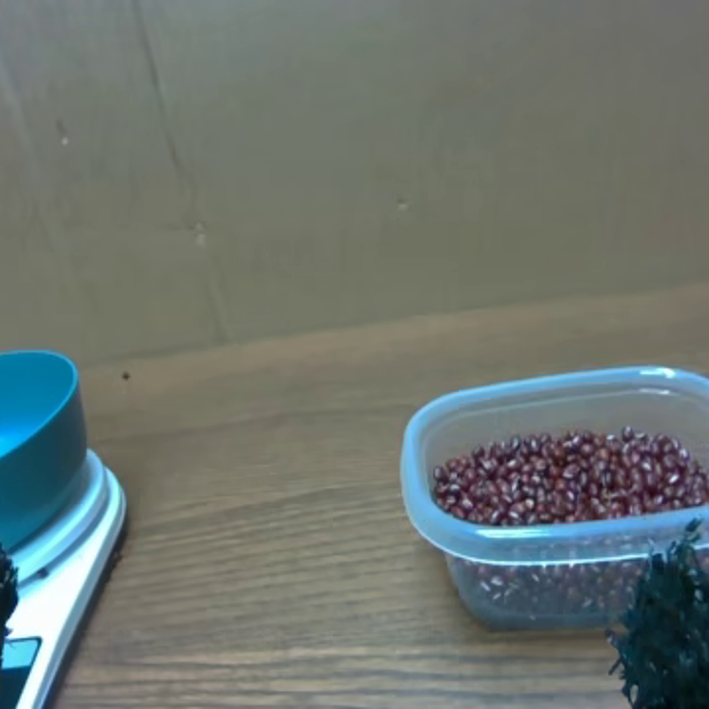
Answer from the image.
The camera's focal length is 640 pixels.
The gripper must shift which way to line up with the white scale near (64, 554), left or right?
Left
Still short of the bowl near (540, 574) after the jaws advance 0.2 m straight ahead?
No
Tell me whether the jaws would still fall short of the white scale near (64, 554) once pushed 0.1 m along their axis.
Yes
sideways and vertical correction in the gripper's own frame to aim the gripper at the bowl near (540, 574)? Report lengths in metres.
0.084 m right / 0.115 m down
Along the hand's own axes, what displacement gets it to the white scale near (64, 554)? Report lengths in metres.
0.149 m left / 0.179 m down / 0.203 m forward
